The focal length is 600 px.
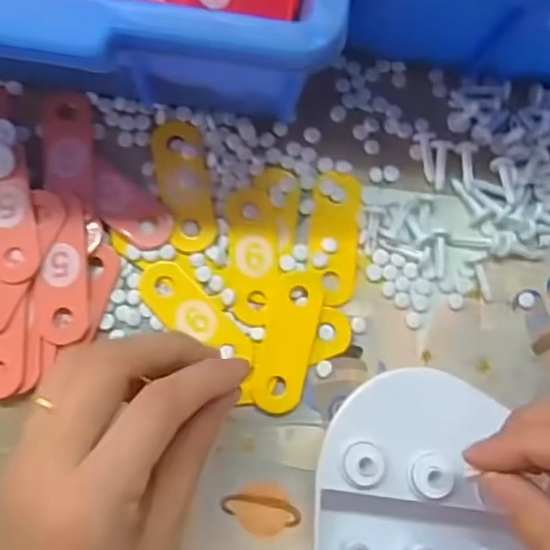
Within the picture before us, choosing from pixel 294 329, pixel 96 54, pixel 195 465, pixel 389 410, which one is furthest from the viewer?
pixel 294 329

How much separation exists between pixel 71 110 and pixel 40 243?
0.217 ft

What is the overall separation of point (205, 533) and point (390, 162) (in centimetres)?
19.3

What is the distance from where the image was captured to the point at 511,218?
287 millimetres

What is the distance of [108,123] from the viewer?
0.28m

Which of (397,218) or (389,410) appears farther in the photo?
(397,218)

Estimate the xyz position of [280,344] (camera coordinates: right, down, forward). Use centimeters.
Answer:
(0.2, 3.2, 27.6)

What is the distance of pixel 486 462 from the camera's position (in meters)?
0.21

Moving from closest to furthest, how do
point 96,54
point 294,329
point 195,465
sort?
point 96,54, point 195,465, point 294,329

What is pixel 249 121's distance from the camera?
0.29 meters

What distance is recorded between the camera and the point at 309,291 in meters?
0.28

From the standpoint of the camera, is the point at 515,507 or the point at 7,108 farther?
the point at 7,108

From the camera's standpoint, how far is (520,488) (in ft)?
0.68

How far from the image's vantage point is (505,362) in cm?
28.8

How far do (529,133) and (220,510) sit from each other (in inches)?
9.07

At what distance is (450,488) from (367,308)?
8.5 cm

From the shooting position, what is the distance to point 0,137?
26.7 centimetres

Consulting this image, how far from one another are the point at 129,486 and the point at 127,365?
4.0 centimetres

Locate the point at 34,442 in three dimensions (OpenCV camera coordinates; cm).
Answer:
(-7.9, 5.5, 19.6)

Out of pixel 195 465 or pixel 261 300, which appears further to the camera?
pixel 261 300

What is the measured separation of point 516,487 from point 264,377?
111 mm

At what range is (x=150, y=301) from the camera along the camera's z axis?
273mm

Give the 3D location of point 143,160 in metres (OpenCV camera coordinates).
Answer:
(-0.063, -0.055, 0.283)
